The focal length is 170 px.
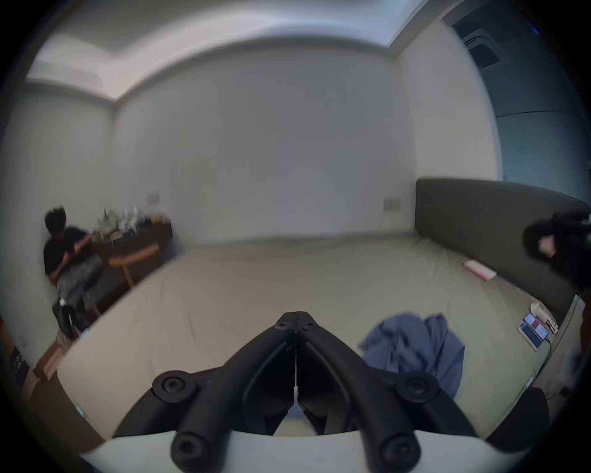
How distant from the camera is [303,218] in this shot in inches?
54.07

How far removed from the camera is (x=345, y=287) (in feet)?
2.253

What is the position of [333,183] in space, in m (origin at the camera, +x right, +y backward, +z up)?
(0.299, -1.309, 0.417)

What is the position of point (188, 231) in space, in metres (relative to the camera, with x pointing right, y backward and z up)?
(-0.945, -1.366, 0.055)

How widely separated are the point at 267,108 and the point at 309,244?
1.118 metres

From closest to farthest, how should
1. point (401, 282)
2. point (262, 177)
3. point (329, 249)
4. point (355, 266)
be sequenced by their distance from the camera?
1. point (401, 282)
2. point (355, 266)
3. point (329, 249)
4. point (262, 177)

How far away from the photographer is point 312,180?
1296 mm

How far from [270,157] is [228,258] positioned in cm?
80.0

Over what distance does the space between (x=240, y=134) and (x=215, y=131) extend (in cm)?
22.7

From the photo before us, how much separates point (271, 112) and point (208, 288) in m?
1.301

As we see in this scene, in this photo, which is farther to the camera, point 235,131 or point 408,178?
point 408,178

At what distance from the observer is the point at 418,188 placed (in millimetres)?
1214

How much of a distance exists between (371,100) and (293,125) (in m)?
0.743

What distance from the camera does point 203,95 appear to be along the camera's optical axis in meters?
1.047

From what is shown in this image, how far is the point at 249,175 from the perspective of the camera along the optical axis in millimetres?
1267

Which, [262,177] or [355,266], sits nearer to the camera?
[355,266]

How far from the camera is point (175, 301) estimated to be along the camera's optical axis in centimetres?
60.3

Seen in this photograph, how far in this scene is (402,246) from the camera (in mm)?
1066

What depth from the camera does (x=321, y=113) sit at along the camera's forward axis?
1.154 m

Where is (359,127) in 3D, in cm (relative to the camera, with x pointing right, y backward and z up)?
(52.5, -118.6, 89.8)

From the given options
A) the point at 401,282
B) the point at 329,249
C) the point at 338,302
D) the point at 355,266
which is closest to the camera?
the point at 338,302

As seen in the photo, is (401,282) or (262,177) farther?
(262,177)

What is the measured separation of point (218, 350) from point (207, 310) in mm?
211
